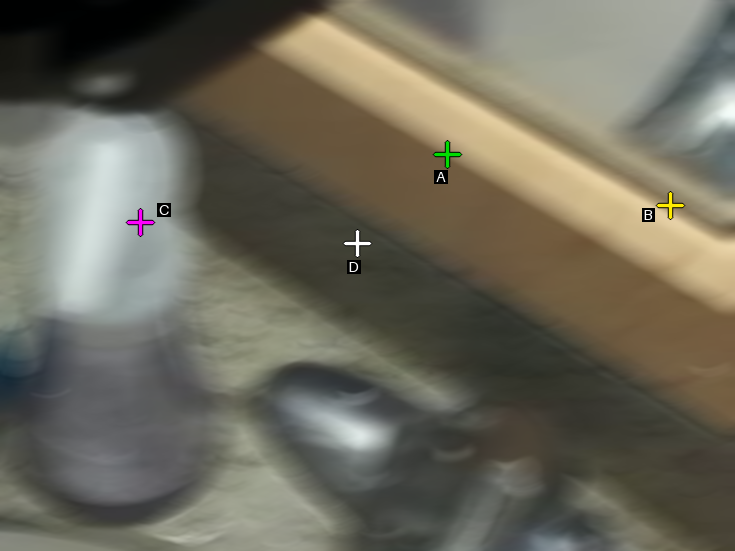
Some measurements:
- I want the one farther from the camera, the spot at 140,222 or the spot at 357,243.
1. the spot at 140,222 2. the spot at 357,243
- 2
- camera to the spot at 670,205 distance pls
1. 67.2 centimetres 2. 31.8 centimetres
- 2
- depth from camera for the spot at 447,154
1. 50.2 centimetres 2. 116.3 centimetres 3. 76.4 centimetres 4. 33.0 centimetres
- 4
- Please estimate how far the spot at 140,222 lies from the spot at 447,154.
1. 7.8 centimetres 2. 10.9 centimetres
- 2
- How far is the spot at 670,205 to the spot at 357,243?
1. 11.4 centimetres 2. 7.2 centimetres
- 1
